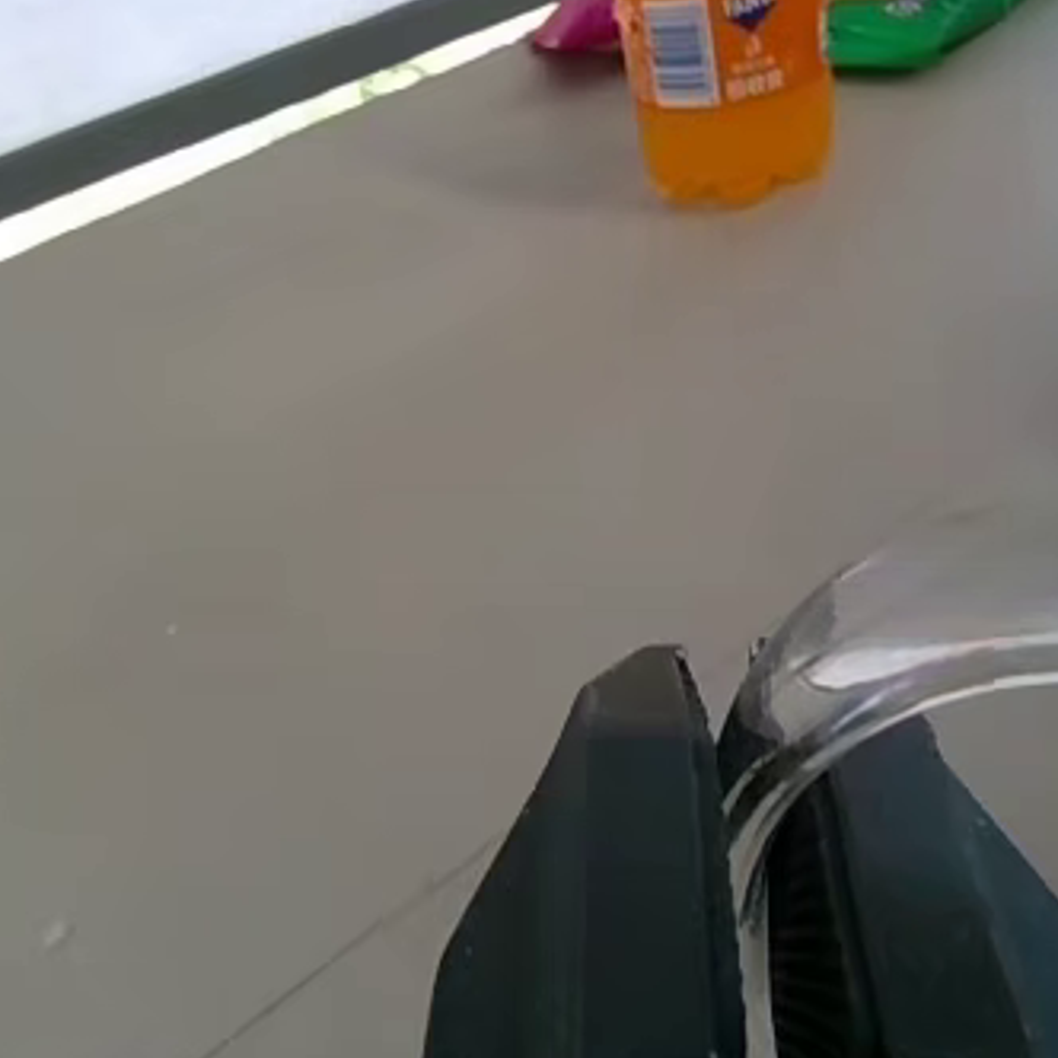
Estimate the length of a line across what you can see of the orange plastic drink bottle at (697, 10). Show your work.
Actual size ≈ 5.7 cm
Edge pixels: (620, 17), (820, 0)
Apparent size = sqrt((820 - 620)^2 + (17 - 0)^2) = 201 px
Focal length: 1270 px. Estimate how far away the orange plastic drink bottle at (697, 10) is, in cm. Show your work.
Depth = focal length * actual size / apparent size = 1270 * 5.7 / 201 = 36.0 cm
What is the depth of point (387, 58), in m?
0.69
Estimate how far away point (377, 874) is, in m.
0.20
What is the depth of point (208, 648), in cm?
25.8
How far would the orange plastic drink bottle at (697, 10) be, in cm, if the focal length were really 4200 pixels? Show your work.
Depth = focal length * actual size / apparent size = 4200 * 5.7 / 201 = 119.1 cm
